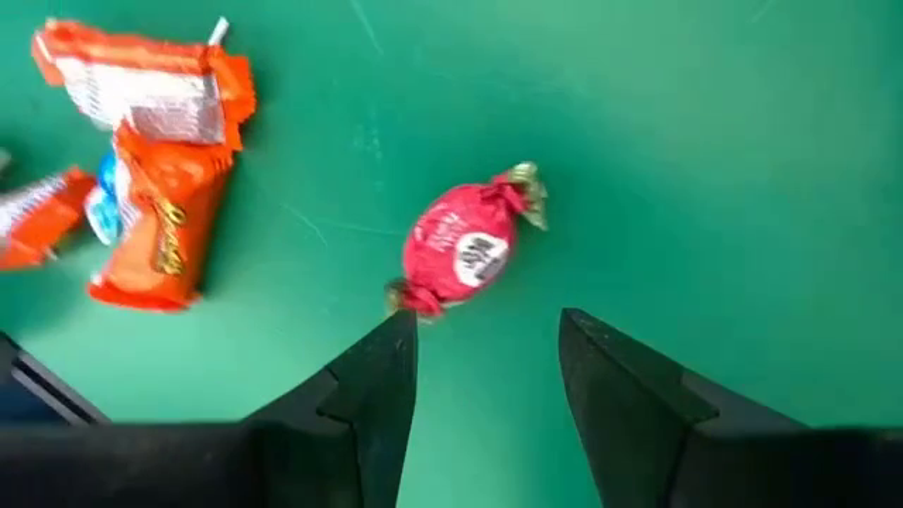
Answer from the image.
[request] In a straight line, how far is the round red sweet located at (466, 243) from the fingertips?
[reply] 0.041m
